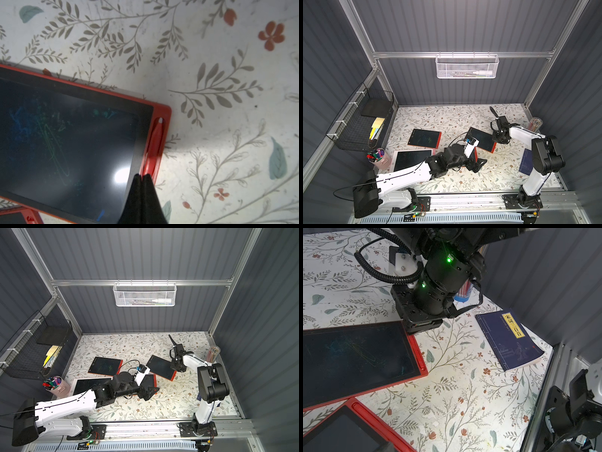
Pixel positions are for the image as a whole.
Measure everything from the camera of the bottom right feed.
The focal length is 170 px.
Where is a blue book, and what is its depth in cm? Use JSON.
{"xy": [509, 339], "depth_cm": 48.3}
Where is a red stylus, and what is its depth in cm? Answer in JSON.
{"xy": [418, 357], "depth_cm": 35.7}
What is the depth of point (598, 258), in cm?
43.7
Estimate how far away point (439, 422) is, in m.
0.303
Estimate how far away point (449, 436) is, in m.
0.295
